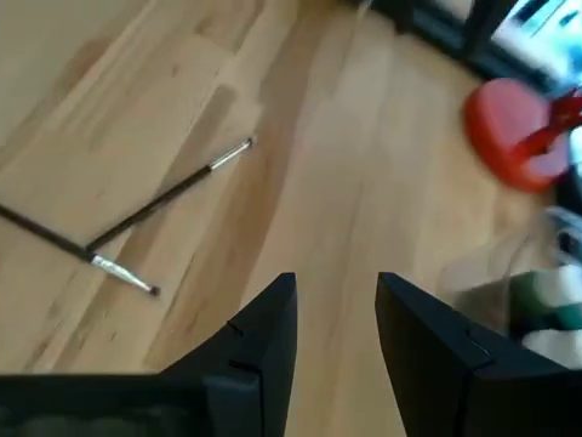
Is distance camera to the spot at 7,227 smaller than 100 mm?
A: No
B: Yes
A: No
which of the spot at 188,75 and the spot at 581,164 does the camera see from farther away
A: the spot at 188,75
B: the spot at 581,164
B: the spot at 581,164
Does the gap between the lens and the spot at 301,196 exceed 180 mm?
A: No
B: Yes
B: Yes
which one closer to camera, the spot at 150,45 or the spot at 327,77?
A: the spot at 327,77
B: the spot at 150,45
B: the spot at 150,45
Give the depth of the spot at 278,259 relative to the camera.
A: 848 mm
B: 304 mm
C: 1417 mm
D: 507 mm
B: 304 mm
